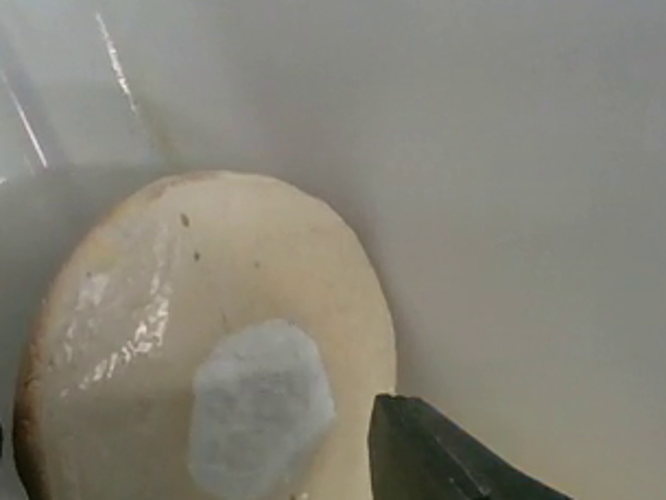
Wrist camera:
Q: how far is it the spot at pixel 79,193 to the spot at pixel 267,241
a: 1.2 centimetres
b: 7.0 centimetres
c: 3.9 centimetres
d: 2.1 centimetres
A: c
Q: What's the z-distance of the spot at pixel 374,232 from the camera?
a: 81.9 centimetres
b: 38.2 centimetres
c: 17.8 centimetres
d: 8.3 centimetres
A: c
Q: 23 centimetres: is the spot at pixel 79,193 farther than that from the camera?
a: Yes
b: No
A: b
Q: how far is it the spot at pixel 479,197 to the spot at pixel 42,160
a: 14.7 centimetres
b: 20.7 centimetres
c: 10.5 centimetres
d: 7.5 centimetres
A: d
Q: Estimate how far from the lens the spot at pixel 42,160 is.
a: 27.8 centimetres
b: 16.2 centimetres
A: b
Q: Estimate the camera's range to the spot at pixel 158,317.
a: 8.0 centimetres
b: 14.0 centimetres
A: b
Q: Can you tell how far the spot at pixel 267,241 is from the camera?
a: 15.3 centimetres
b: 25.9 centimetres
A: a
Q: Depth comparison between the spot at pixel 479,197 and the spot at pixel 239,136: which is farther?
a: the spot at pixel 239,136
b: the spot at pixel 479,197
A: a
